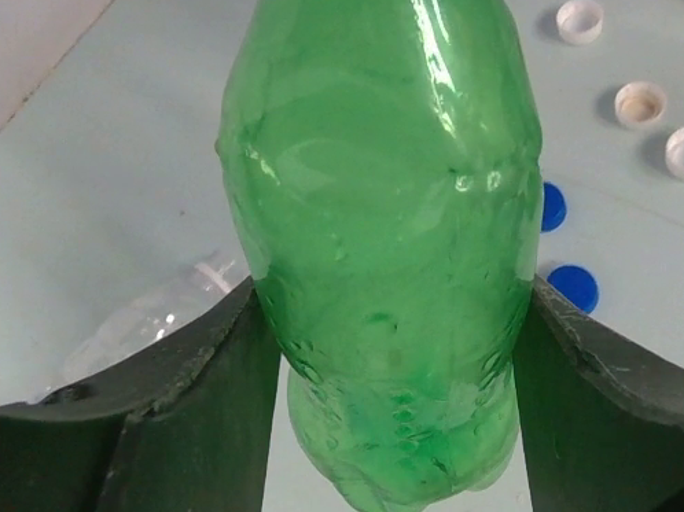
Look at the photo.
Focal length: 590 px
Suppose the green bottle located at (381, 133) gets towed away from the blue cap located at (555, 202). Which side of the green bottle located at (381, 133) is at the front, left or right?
Left

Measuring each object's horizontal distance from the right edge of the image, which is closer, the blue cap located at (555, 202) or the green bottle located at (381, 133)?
The blue cap

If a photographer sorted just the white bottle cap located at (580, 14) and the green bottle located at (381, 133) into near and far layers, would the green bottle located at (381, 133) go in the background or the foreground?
The foreground

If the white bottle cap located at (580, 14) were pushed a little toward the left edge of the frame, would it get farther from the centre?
No

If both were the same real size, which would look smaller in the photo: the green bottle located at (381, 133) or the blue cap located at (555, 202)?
The blue cap

